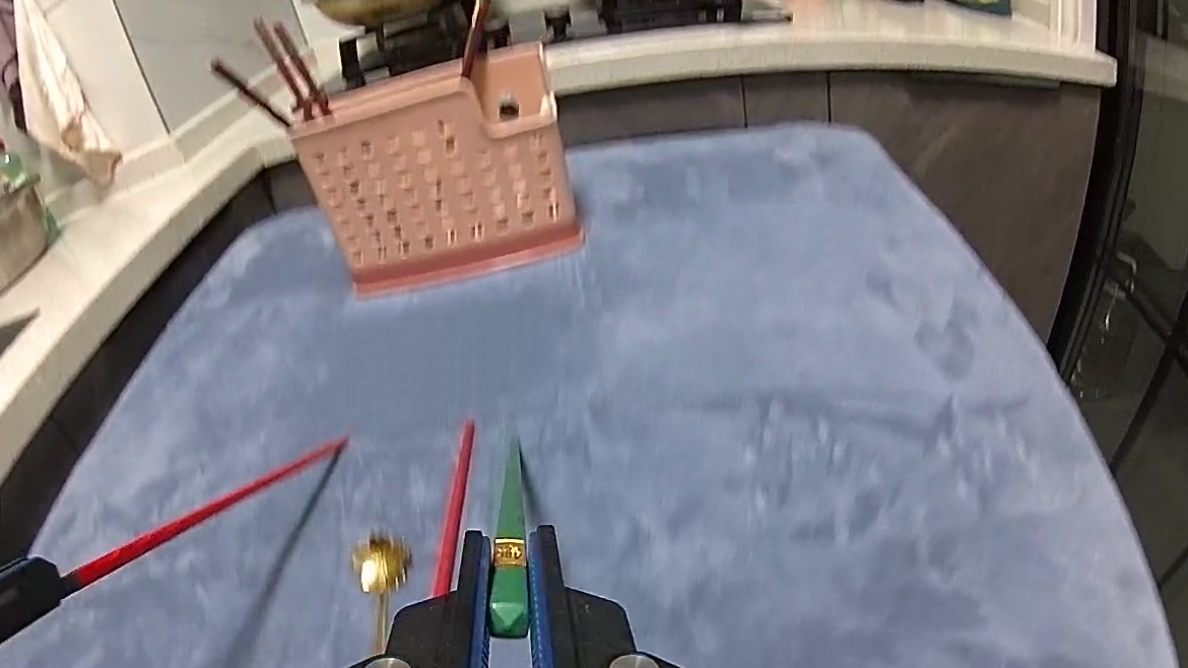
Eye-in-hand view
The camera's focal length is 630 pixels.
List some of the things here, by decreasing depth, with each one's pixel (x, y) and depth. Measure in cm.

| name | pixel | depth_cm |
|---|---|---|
| pink utensil basket | [437, 174] | 41.7 |
| gold spoon | [382, 562] | 28.4 |

